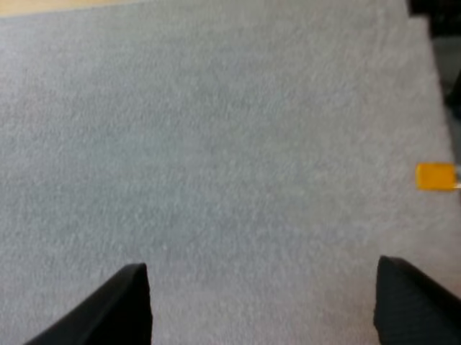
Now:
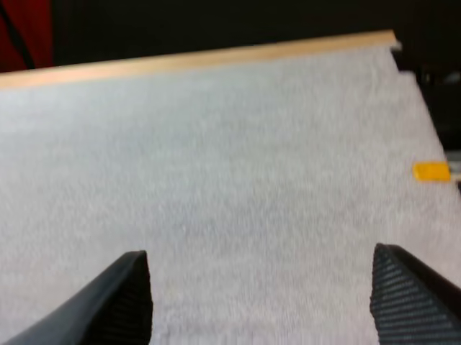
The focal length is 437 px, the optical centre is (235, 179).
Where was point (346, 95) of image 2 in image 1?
[345, 52]
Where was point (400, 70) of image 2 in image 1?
[411, 12]
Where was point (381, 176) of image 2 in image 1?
[380, 180]
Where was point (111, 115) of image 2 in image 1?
[66, 73]
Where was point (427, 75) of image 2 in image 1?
[442, 14]
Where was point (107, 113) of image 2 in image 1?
[62, 70]
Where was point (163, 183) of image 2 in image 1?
[137, 181]
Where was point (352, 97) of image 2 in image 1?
[352, 55]
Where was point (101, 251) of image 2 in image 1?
[77, 274]
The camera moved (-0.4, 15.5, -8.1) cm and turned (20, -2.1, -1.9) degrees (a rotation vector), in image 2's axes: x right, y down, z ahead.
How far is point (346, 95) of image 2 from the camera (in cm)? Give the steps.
Match in image 1: (345, 52)
Lens distortion: small
Without the rotation = (345, 52) rotated by (-20, 2.1, 1.9) degrees = (360, 211)
Disparity in y = 211 − 95 = 116 px
Pixels from centre = 211 − 179 = 32 px
Depth = (focal length × move down − pixels from centre × move ahead) / disparity = (437 × 15.5 − 32 × (-8.1)) / 116 = (6773.5 − (-259.2)) / 116 = 7032.7 / 116 = 60.6 cm
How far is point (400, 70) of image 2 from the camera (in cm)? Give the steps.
Match in image 1: (411, 12)
Lens distortion: small
Without the rotation = (411, 12) rotated by (-20, 2.1, 1.9) degrees = (421, 177)
Disparity in y = 177 − 70 = 107 px
Pixels from centre = 177 − 179 = -2 px
Depth = (focal length × move down − pixels from centre × move ahead) / disparity = (437 × 15.5 − (-2) × (-8.1)) / 107 = (6773.5 − 16.2) / 107 = 6757.3 / 107 = 63.2 cm
